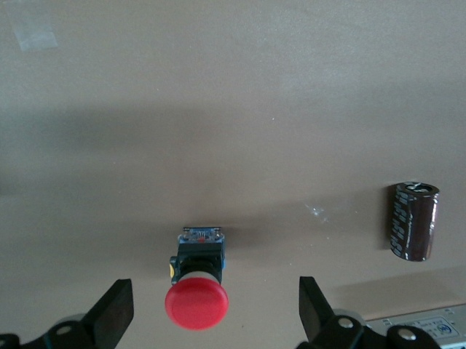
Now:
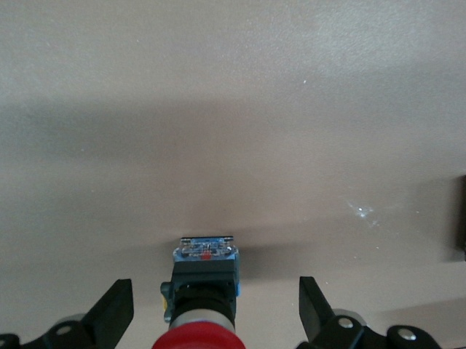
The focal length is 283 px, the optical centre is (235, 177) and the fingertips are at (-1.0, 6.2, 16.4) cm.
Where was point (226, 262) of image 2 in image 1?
[216, 244]
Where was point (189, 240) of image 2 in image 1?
[189, 229]
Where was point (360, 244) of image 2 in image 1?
[314, 235]
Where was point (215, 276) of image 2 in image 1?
[208, 252]
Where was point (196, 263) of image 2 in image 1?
[194, 244]
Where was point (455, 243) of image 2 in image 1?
[384, 236]
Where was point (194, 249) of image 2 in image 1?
[192, 235]
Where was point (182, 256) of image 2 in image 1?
[184, 240]
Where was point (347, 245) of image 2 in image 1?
[305, 235]
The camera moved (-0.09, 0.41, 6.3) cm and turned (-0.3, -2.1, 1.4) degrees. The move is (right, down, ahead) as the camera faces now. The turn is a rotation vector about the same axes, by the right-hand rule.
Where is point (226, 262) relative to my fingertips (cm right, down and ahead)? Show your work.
In image 1: (216, 244)
Lens distortion: small
Without the rotation = (216, 244) rotated by (0.3, 2.1, -1.4) degrees = (228, 243)
Shift in y = 243 − 262 = -19 px
Pixels from centre = 243 − 177 = 66 px
Depth = (focal length × move down − pixels from centre × move ahead) / shift = (283 × 0.41 − 66 × 6.3) / (-19) = (116.03 − 415.8) / (-19) = -299.77 / (-19) = 15.8 cm
Right of the camera = (x − centre x) × depth / focal length = (226 − 235) × 15.8 / 283 = -0.5 cm
Down from the camera = (y − centre y) × depth / focal length = (262 − 177) × 15.8 / 283 = 4.7 cm
Offset = (right, down, depth) − fingertips = (-0.5, 4.7, 15.8) − (-1.0, 6.2, 16.4) = (0.5, -1.5, -0.6) cm
Is that point where the fingertips would close? maybe
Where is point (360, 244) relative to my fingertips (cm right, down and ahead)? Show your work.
In image 1: (314, 235)
Lens distortion: small
Without the rotation = (314, 235) rotated by (0.3, 2.1, -1.4) degrees = (327, 232)
Shift in x = 327 − 360 = -33 px
Pixels from centre = 327 − 235 = 92 px
Depth = (focal length × move right − pixels from centre × move ahead) / shift = (283 × (-0.09) − 92 × 6.3) / (-33) = (-25.47 − 579.6) / (-33) = -605.07 / (-33) = 18.3 cm
Right of the camera = (x − centre x) × depth / focal length = (360 − 235) × 18.3 / 283 = 8.1 cm
Down from the camera = (y − centre y) × depth / focal length = (244 − 177) × 18.3 / 283 = 4.3 cm
Offset = (right, down, depth) − fingertips = (8.1, 4.3, 18.3) − (-1.0, 6.2, 16.4) = (9.1, -1.9, 1.9) cm
Is that point where the fingertips would close? no
